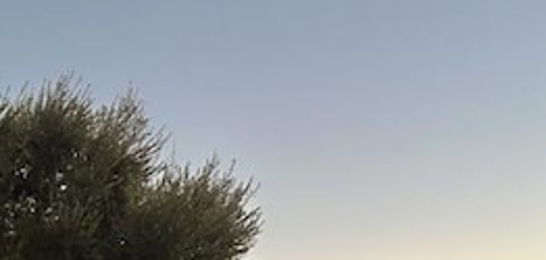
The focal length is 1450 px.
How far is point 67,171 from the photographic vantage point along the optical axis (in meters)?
19.2

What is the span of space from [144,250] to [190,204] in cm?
90

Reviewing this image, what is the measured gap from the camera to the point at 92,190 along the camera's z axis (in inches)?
753

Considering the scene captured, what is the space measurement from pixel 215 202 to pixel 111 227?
4.83 feet

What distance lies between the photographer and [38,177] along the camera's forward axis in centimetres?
1932

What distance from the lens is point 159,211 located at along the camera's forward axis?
63.3ft

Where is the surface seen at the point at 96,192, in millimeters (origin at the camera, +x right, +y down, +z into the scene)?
(-2332, 828, 19130)

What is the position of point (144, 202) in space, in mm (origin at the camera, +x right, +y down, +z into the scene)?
(-1726, 982, 19466)

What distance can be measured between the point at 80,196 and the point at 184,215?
142cm

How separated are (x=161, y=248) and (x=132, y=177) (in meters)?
1.19

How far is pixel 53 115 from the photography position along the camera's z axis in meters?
19.4

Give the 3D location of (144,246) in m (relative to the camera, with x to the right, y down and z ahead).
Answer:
(-1.70, 1.55, 19.20)

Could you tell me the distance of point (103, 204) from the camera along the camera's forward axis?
1936 centimetres

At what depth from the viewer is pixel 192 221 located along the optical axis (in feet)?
63.7

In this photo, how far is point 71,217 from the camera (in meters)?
18.7

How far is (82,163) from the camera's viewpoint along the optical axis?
759 inches
